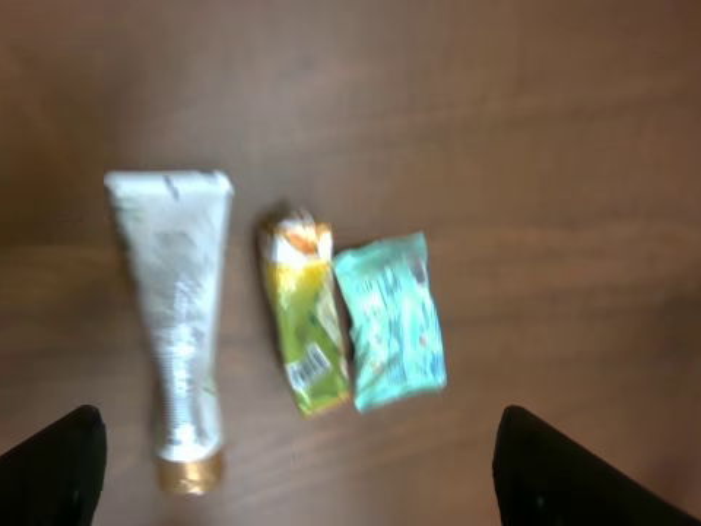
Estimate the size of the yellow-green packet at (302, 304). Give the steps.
Real span ≈ 14.1 cm
Endpoints: (292, 213), (315, 413)
Span in pixels = √((315 − 292)² + (413 − 213)²) = 201 px
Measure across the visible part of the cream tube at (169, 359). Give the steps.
Real span ≈ 21.0 cm
Endpoints: (169, 173), (169, 490)
Span in pixels = 490 − 173 = 317 px
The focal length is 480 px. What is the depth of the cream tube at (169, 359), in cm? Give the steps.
Depth = focal length × real span ÷ span in pixels = 480 × 21.0 ÷ 317 = 31.8 cm
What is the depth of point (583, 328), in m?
0.44
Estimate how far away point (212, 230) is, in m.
0.31
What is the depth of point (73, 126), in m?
0.30
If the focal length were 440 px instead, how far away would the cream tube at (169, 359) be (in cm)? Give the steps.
Depth = focal length × real span ÷ span in pixels = 440 × 21.0 ÷ 317 = 29.1 cm
